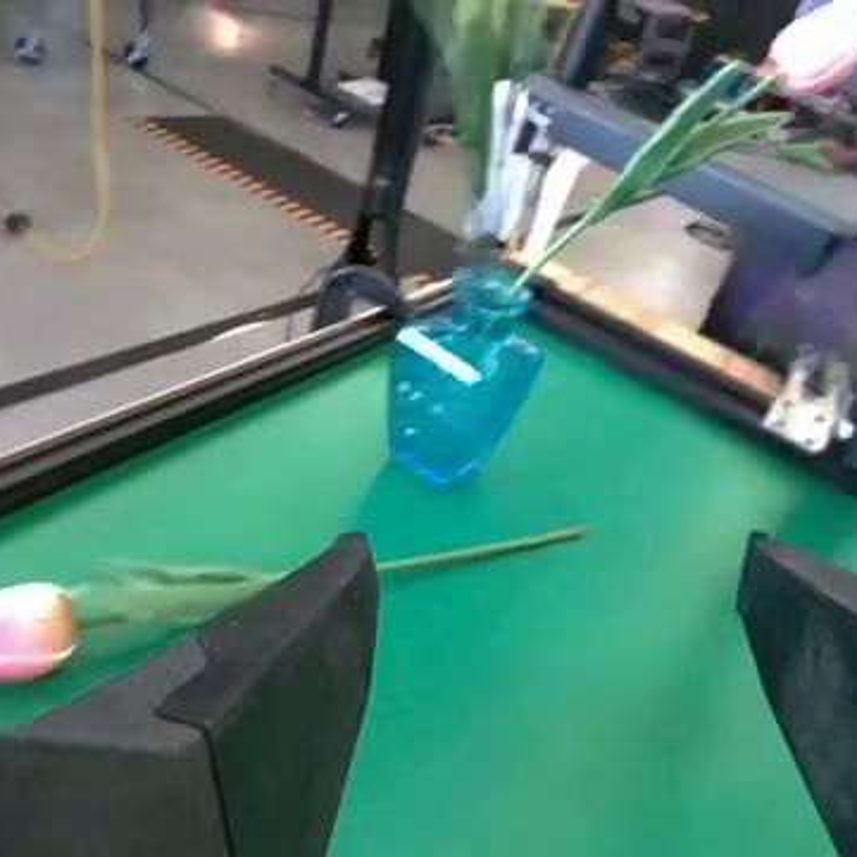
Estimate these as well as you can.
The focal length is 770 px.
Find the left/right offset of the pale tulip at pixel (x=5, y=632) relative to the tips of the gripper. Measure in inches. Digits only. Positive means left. 8
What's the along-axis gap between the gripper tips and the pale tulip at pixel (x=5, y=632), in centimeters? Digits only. 14
